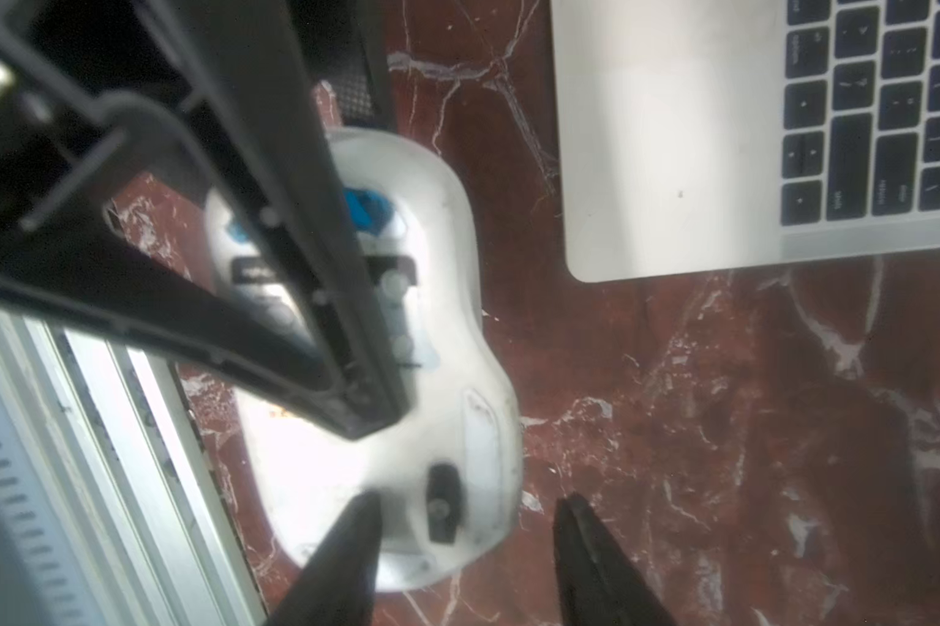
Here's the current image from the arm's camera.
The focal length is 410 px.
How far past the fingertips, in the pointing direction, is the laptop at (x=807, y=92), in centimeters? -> around 12.4 centimeters
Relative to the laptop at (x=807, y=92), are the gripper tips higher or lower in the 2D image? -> lower
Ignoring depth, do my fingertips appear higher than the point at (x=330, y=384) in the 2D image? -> no
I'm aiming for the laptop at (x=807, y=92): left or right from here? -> right
